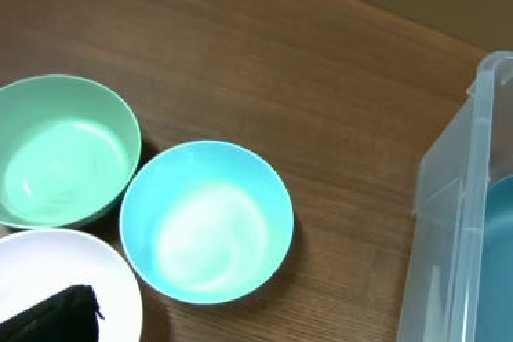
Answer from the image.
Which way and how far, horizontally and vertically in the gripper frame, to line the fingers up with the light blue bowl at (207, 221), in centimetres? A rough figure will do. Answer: Move the gripper 9 cm left and 14 cm down.
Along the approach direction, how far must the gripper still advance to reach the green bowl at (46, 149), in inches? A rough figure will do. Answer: About 10 in.
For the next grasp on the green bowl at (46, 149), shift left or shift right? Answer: Looks like left.
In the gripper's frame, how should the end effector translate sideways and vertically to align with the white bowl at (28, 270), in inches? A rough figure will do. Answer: Aligning the claw with the white bowl at (28, 270) in the gripper frame takes 8 in left and 5 in down.
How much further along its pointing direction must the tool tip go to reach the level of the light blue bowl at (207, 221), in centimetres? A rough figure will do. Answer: 23 cm or so.
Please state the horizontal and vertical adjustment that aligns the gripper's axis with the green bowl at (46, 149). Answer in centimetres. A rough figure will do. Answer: The alignment correction needed for the green bowl at (46, 149) in the tool frame is 22 cm left and 8 cm down.
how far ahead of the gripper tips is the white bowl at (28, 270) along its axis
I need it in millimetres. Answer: 162 mm forward.
